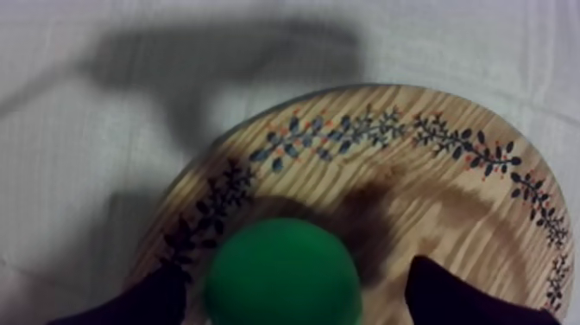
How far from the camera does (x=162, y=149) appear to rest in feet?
0.558

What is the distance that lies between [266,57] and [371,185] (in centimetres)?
8.6

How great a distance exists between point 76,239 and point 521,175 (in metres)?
0.274

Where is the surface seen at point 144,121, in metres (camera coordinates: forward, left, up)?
(0.168, 0.079, 0.024)

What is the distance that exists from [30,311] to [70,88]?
0.166 meters

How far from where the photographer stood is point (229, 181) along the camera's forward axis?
161mm

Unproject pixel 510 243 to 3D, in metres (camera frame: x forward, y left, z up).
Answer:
(0.170, -0.137, -0.048)

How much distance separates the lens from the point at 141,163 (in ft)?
0.558

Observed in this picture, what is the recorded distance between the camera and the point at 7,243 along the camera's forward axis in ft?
0.550

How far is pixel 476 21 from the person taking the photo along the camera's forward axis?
0.568ft

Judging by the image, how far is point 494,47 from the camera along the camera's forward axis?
0.575ft

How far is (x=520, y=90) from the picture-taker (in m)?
0.179

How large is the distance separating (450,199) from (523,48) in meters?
0.121

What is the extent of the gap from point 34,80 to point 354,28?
0.196m

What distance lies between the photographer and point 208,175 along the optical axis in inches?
6.29

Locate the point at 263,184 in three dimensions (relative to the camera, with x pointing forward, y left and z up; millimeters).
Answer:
(162, 13, -9)

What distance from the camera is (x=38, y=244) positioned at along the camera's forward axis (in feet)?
0.557

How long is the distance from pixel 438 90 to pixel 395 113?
39mm
